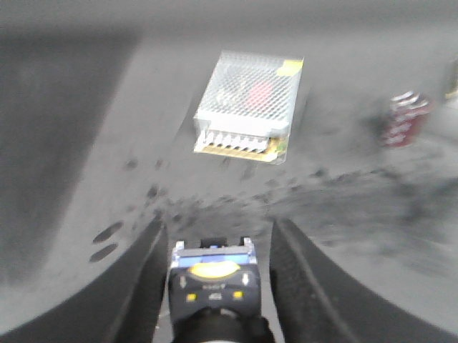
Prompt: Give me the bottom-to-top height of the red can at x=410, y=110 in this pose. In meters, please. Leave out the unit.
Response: 0.053

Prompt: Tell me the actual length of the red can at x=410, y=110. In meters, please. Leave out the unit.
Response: 0.057

